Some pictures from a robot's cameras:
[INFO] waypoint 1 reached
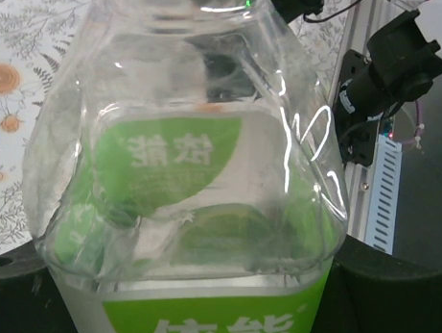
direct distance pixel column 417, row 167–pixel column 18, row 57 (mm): 551
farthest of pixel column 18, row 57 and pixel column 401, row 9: pixel column 401, row 9
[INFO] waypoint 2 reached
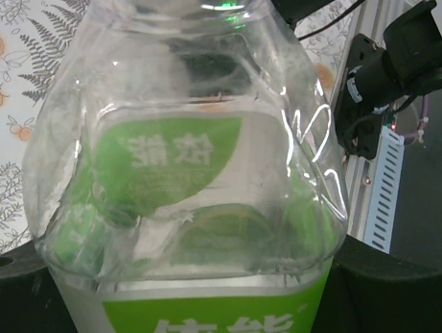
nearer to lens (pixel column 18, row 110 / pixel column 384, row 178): pixel column 18, row 110
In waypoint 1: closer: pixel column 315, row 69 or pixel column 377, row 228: pixel column 377, row 228
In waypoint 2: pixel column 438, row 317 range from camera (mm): 34
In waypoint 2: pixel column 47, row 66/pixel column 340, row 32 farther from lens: pixel column 340, row 32
